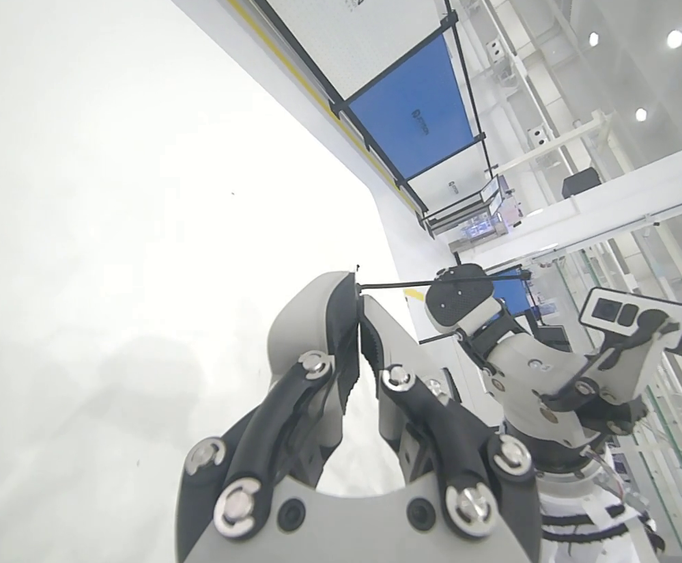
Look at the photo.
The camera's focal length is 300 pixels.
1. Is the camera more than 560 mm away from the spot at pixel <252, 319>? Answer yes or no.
no
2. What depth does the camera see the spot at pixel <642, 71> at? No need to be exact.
around 2913 mm
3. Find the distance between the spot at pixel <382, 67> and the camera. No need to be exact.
around 1974 mm
